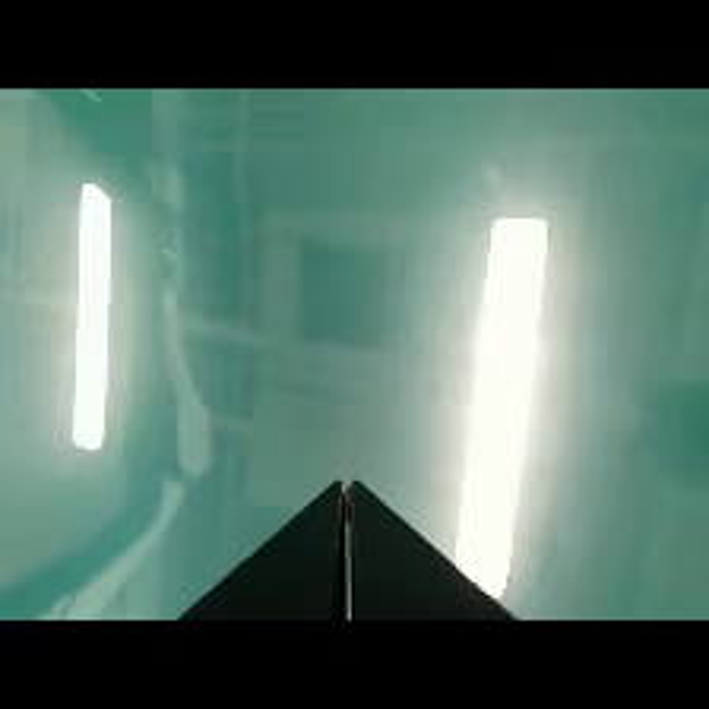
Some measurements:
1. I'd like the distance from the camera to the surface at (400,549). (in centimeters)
Its depth is about 12.6 cm.
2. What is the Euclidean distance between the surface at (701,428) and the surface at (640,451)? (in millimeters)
Estimated: 21 mm.
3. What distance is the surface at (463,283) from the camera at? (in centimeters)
Approximately 28.5 cm.
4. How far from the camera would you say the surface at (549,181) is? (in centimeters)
Depth: 26.3 cm.
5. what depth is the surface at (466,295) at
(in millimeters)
285 mm from the camera.
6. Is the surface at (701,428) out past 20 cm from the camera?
Yes.
